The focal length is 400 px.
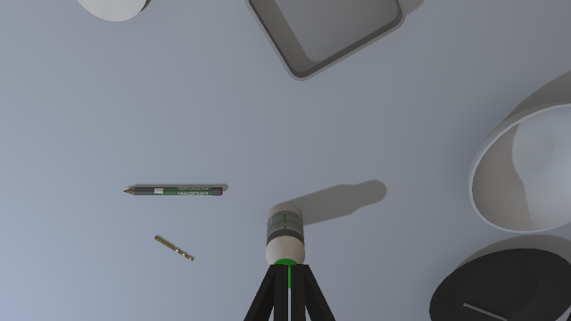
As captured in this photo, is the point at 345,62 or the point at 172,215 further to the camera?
the point at 172,215

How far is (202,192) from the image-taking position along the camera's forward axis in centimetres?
46.8

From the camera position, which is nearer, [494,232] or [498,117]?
[498,117]

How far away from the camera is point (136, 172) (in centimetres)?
46.5

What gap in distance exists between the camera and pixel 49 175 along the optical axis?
1.528 ft

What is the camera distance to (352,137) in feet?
1.453

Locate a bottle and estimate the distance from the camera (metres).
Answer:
(285, 236), 0.437 metres

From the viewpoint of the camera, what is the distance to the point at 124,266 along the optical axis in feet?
1.780

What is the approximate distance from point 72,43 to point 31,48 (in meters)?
0.041

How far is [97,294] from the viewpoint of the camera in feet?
1.875

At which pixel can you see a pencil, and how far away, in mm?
(175, 191), 468 mm

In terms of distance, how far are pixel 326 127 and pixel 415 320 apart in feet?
1.170

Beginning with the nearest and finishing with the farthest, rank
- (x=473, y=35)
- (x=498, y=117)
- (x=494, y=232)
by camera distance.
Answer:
1. (x=473, y=35)
2. (x=498, y=117)
3. (x=494, y=232)

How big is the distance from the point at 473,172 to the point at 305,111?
181mm

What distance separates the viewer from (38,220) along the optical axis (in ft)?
1.643

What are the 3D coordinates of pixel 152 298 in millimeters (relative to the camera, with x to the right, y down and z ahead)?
(-190, 197, 576)

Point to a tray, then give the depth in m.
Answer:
[323,29], 0.379 m

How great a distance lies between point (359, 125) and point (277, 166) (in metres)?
0.103

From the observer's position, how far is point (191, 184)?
1.554 ft

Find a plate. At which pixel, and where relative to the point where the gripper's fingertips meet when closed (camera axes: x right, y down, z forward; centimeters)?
(506, 288), offset (30.8, 14.6, 45.1)

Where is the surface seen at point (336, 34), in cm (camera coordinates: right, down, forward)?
(4.8, -11.9, 38.2)

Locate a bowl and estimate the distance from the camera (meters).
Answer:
(525, 171), 0.463 meters
